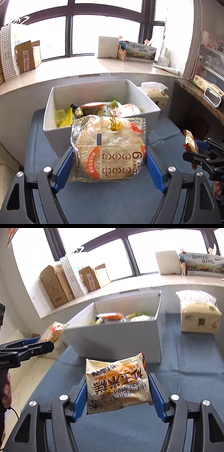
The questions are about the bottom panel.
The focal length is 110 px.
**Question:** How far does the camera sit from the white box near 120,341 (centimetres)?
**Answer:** 25.8 cm

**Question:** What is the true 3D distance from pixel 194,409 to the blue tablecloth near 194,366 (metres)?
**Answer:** 0.197 m

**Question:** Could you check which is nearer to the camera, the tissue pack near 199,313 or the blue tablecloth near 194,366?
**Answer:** the blue tablecloth

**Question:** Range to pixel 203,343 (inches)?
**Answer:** 9.5 in

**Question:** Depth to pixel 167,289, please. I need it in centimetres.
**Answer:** 36.8 cm

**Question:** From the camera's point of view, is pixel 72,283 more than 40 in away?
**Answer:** no

